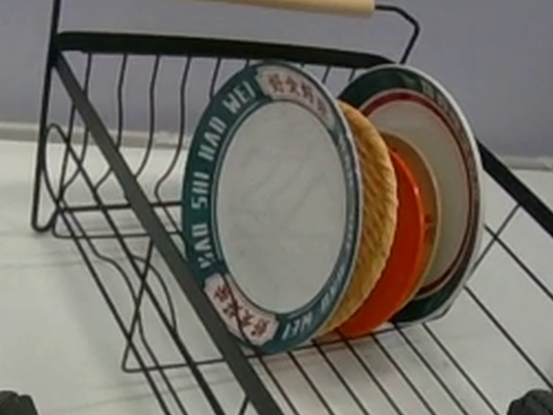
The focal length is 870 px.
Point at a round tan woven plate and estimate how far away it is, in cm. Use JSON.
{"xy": [375, 166], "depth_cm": 58.0}
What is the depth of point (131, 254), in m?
0.66
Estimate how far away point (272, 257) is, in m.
0.63
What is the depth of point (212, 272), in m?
0.66
